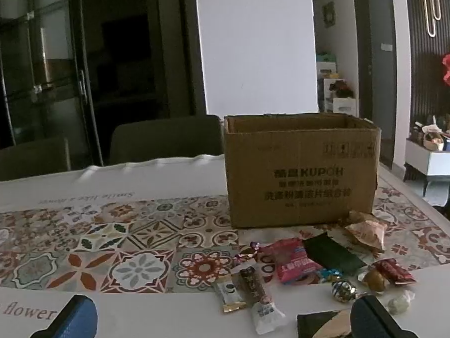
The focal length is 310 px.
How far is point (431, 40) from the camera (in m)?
1.872
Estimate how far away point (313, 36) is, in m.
1.360
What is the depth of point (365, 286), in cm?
32.3
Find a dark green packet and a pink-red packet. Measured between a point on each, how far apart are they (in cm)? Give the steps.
Dark green packet: pixel (323, 250), depth ≈ 38.3 cm
Pink-red packet: pixel (292, 264), depth ≈ 35.2 cm
Difference in the image plane ≈ 4.9 cm
Depth difference = 38.3 - 35.2 = 3.1 cm
Distance = √(difference in the image plane² + depth difference²) = √(4.9² + 3.1²) = 5.8 cm
